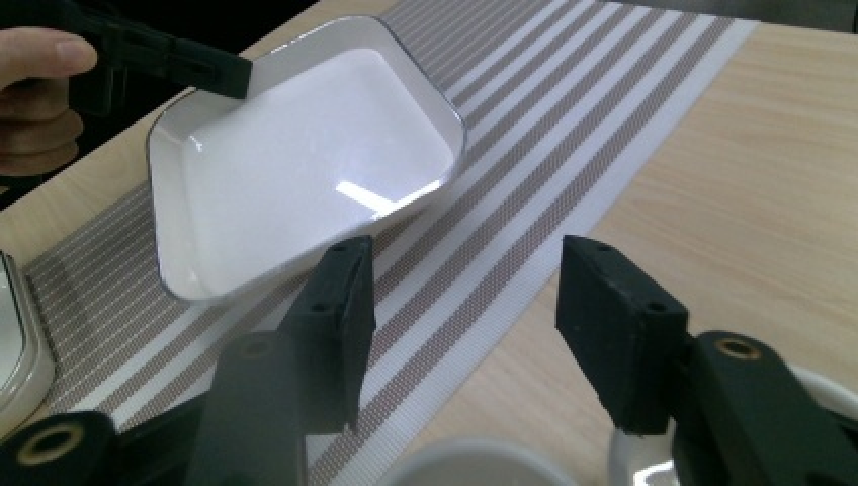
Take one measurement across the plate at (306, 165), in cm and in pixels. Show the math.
Actual size ≈ 15.5 cm
Edge pixels: (157, 231), (432, 85)
Apparent size = √((432 - 157)² + (231 - 85)²) = 311 px
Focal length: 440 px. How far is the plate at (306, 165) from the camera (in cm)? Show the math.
Distance = focal length × actual size / apparent size = 440 × 15.5 / 311 = 21.9 cm
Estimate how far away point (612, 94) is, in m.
0.28
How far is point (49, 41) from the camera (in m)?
0.20
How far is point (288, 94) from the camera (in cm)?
26.2
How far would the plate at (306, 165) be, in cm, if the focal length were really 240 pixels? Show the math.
Distance = focal length × actual size / apparent size = 240 × 15.5 / 311 = 12.0 cm
